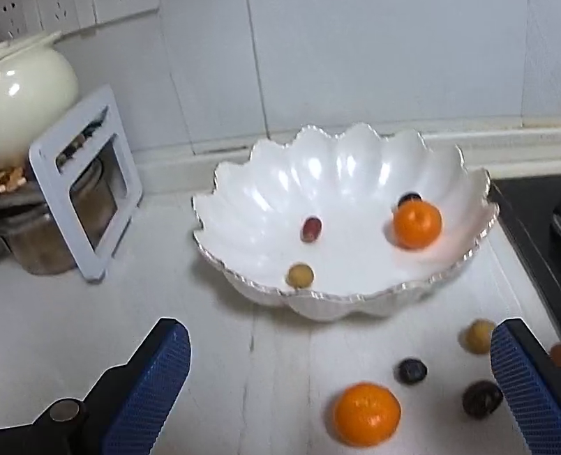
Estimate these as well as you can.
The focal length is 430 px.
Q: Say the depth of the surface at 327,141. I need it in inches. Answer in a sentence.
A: The surface at 327,141 has a depth from the camera of 19.9 in.
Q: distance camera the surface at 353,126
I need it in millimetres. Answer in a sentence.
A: The depth of the surface at 353,126 is 503 mm.
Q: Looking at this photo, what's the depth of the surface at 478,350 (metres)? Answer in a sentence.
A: The distance from the camera to the surface at 478,350 is 0.297 m.
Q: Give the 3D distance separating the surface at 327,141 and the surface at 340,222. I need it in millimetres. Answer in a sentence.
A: The actual distance between the surface at 327,141 and the surface at 340,222 is close to 109 mm.
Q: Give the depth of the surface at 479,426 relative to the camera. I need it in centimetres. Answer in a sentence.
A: The surface at 479,426 lies at roughly 25.3 cm from the camera.
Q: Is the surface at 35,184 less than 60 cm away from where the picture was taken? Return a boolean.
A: true
